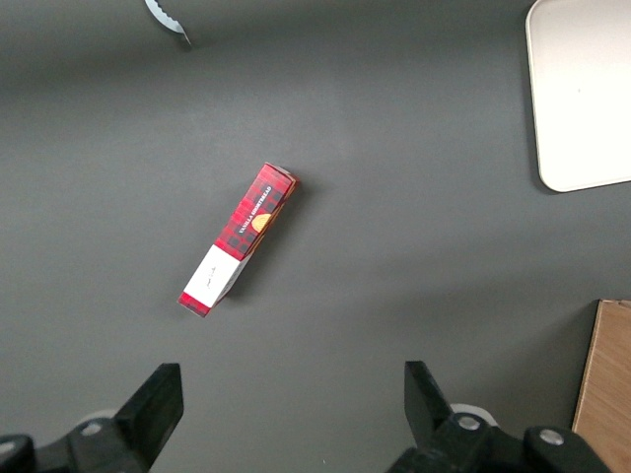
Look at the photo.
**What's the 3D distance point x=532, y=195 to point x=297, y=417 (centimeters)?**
approximately 48.7 cm

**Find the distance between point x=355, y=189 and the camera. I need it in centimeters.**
approximately 54.4 cm

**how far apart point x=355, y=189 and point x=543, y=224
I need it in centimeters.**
approximately 27.5 cm

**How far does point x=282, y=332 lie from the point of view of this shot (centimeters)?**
approximately 58.2 cm

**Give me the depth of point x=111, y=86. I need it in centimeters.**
approximately 53.0 cm

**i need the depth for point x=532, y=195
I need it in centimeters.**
approximately 53.9 cm

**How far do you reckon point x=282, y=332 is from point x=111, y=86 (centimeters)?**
approximately 42.9 cm

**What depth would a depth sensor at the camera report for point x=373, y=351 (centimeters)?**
approximately 58.5 cm

